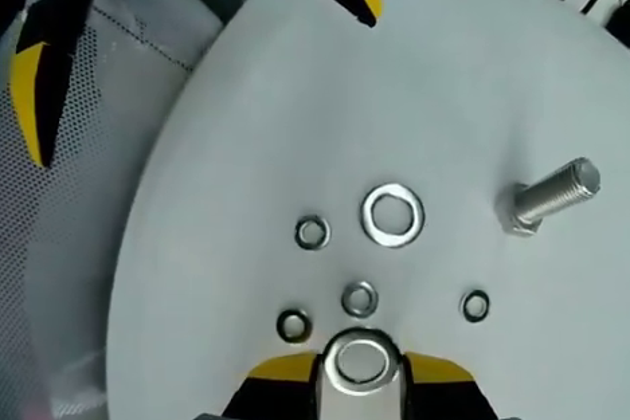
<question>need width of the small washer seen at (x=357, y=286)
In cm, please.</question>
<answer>The span of the small washer seen at (x=357, y=286) from edge to edge is 1.9 cm.</answer>
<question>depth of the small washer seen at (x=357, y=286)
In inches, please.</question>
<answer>The distance from the camera to the small washer seen at (x=357, y=286) is 5.7 in.</answer>
